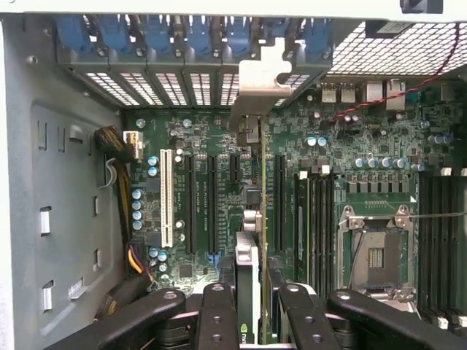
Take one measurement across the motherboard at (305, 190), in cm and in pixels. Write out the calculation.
True size ~ 27.4 cm
Endpoints: (132, 189), (419, 192)
Size in pixels = sqrt((419 - 132)**2 + (192 - 189)**2) = 287 px
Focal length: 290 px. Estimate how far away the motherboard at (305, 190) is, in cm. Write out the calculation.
Distance = focal length * true size / size in pixels = 290 * 27.4 / 287 = 27.7 cm
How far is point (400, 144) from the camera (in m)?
0.276
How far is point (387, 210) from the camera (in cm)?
27.5
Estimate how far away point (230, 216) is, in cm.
26.6
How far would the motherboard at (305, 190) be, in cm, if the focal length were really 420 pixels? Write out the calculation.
Distance = focal length * true size / size in pixels = 420 * 27.4 / 287 = 40.1 cm
